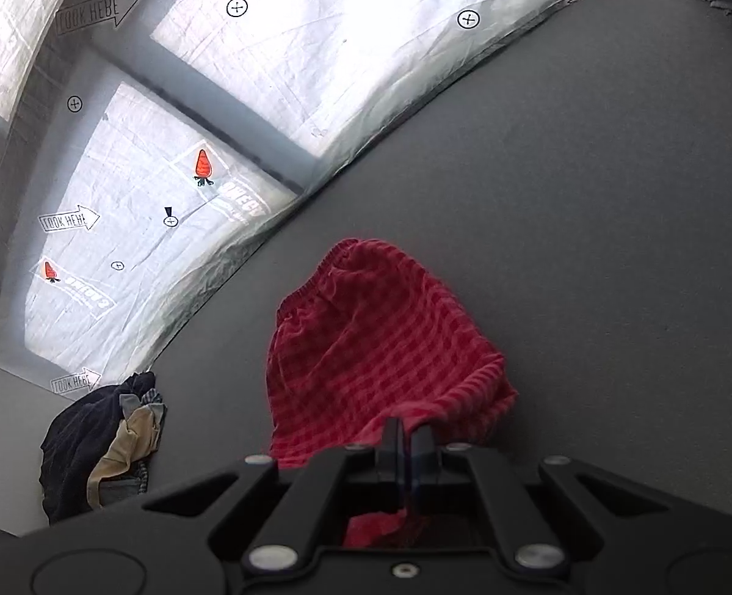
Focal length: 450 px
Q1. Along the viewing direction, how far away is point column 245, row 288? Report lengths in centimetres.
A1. It's roughly 72.2 centimetres from the lens.

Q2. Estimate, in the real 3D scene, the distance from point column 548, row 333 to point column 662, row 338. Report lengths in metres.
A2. It's about 0.079 metres.

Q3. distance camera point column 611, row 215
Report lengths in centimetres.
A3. Point column 611, row 215 sits about 28.3 centimetres away.

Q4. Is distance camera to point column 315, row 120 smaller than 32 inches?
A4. Yep

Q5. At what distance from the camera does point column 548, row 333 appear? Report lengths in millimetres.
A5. I'd estimate 281 millimetres.

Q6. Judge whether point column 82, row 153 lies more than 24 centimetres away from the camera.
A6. Yep

